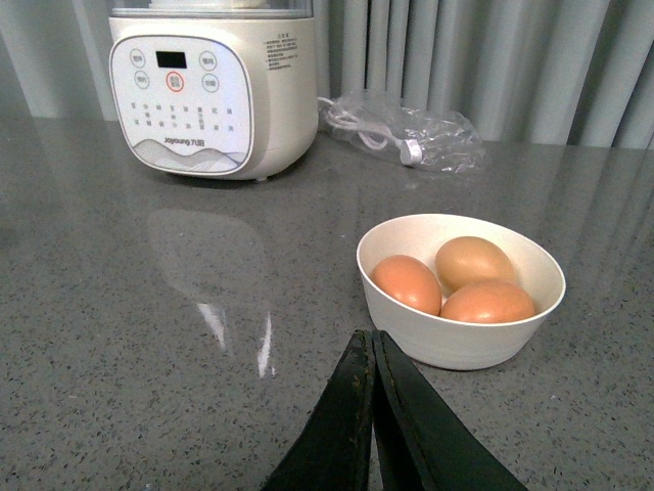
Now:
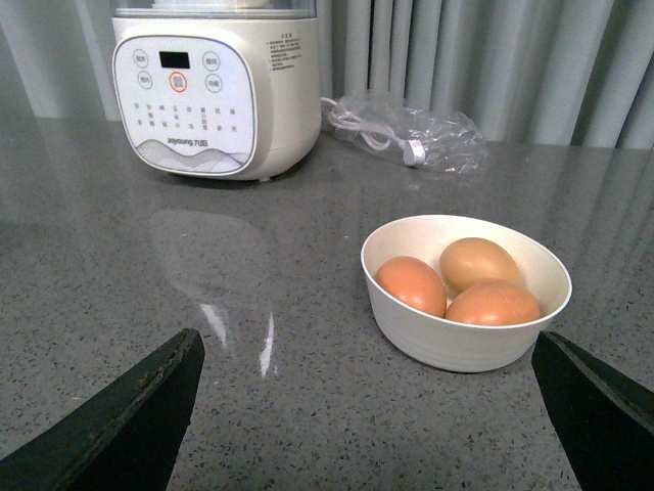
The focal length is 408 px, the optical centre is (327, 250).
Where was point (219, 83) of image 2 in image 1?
[215, 83]
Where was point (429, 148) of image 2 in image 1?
[426, 148]
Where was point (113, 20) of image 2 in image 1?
[110, 20]
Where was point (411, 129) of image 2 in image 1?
[408, 129]
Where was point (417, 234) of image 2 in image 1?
[413, 233]
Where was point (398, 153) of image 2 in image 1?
[394, 153]
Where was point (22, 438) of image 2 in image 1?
[19, 436]
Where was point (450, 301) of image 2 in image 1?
[445, 299]
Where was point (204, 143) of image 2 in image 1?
[201, 143]
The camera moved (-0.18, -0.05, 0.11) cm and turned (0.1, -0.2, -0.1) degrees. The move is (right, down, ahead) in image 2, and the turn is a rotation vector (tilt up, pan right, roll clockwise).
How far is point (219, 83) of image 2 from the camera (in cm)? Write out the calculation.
Match in image 1: (215, 83)
Lens distortion: small
With the camera's turn undone = (215, 83) rotated by (-0.1, 0.2, 0.1) degrees = (217, 84)
Disparity in x = 217 - 219 = -2 px, too small to triangulate
Estimated depth ≈ 37.5 cm
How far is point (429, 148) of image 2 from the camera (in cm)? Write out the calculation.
Match in image 1: (426, 148)
Lens distortion: small
With the camera's turn undone = (426, 148) rotated by (-0.1, 0.2, 0.1) degrees = (428, 149)
Disparity in x = 428 - 429 = -1 px, too small to triangulate
Estimated depth ≈ 49.7 cm
